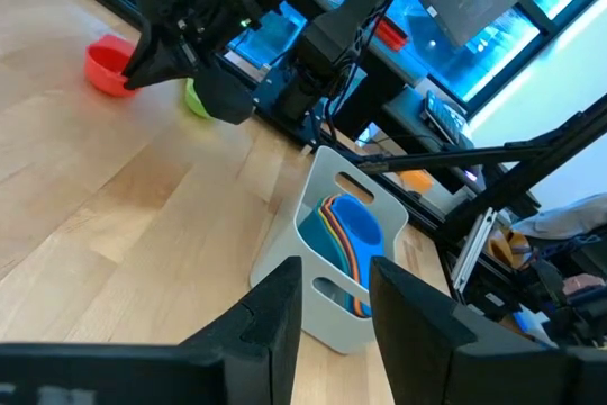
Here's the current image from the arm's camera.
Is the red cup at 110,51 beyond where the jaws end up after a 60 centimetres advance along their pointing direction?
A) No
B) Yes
A
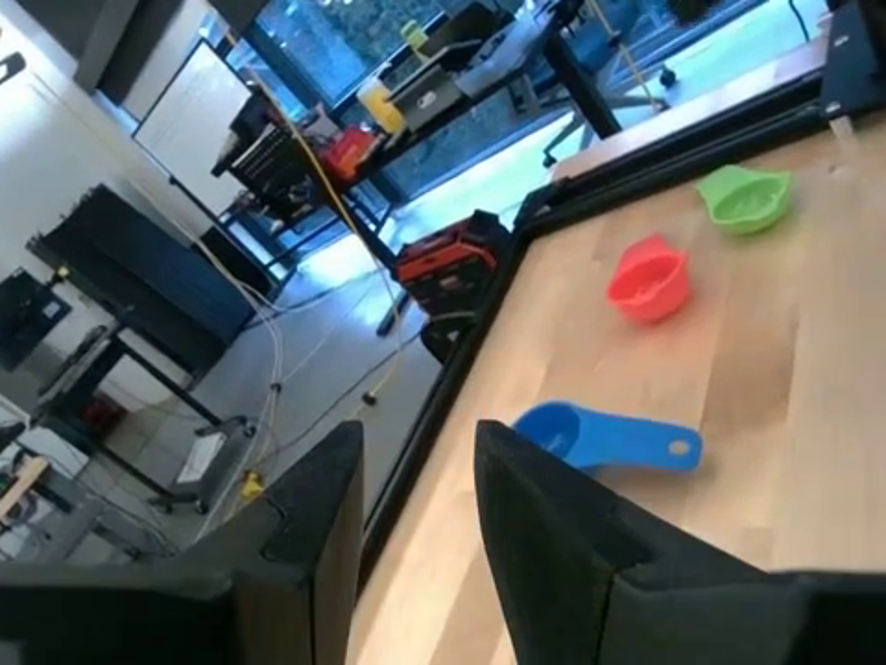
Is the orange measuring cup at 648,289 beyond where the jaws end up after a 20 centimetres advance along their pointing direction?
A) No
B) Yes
B
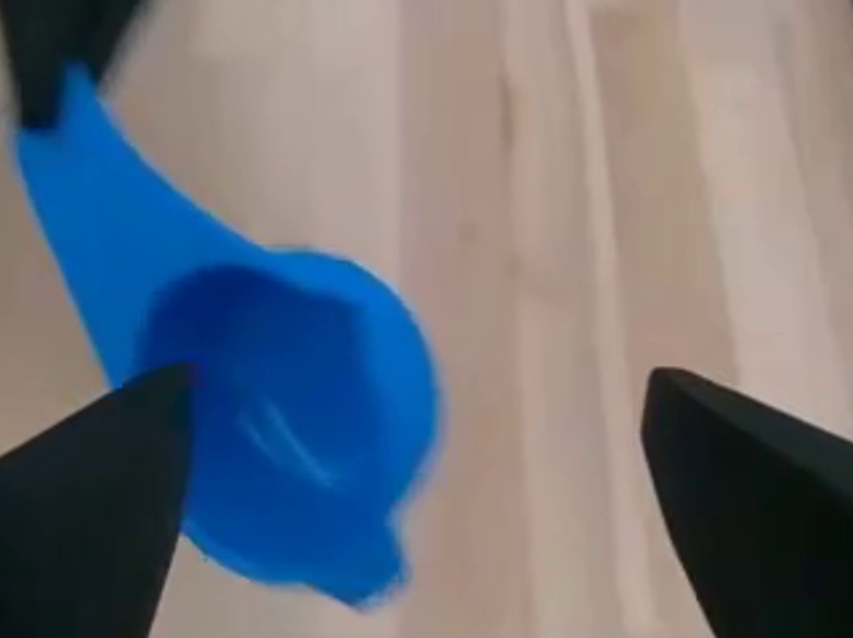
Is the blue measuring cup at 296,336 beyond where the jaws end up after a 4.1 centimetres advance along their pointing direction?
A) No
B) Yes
A
